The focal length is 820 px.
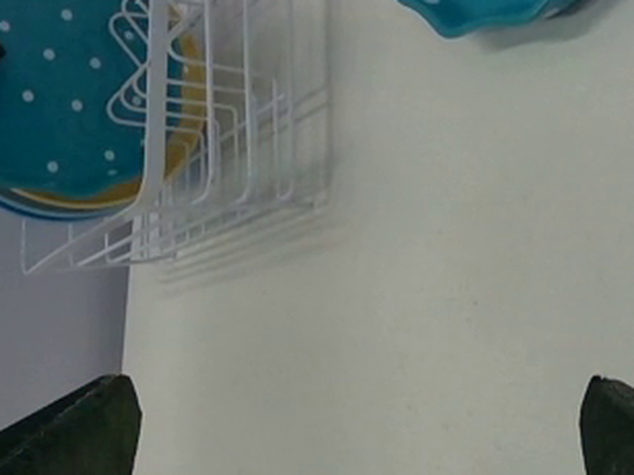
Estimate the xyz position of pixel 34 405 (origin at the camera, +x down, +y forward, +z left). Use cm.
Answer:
(16.4, 79.4, 27.4)

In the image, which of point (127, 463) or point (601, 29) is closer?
point (127, 463)

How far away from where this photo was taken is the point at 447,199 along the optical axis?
0.392 meters

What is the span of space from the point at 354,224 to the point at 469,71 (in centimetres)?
11.4

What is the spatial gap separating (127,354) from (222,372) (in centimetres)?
22.9

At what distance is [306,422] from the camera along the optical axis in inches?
19.07

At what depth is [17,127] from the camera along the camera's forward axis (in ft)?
1.808

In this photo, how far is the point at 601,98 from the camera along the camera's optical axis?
0.316m

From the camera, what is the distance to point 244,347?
568 mm

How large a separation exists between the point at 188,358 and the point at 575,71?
0.419m

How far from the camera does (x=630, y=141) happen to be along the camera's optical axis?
0.989ft

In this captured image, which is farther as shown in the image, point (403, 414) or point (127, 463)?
point (403, 414)

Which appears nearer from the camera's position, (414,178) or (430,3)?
(430,3)

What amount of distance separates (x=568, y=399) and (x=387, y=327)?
0.129 m

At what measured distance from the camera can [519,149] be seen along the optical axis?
1.155 ft

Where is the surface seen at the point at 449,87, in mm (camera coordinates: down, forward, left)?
(-73, 399, -65)

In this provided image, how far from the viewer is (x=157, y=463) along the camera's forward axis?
692 mm

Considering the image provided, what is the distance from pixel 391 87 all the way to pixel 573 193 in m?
0.149

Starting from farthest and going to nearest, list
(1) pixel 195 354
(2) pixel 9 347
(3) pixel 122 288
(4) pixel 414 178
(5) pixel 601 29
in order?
1. (3) pixel 122 288
2. (2) pixel 9 347
3. (1) pixel 195 354
4. (4) pixel 414 178
5. (5) pixel 601 29

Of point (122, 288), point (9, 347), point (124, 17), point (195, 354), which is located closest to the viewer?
point (124, 17)

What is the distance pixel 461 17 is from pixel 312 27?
17.4cm

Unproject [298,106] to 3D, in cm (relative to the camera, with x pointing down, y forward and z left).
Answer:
(-8.4, 53.4, 1.1)

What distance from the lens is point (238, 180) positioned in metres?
0.598
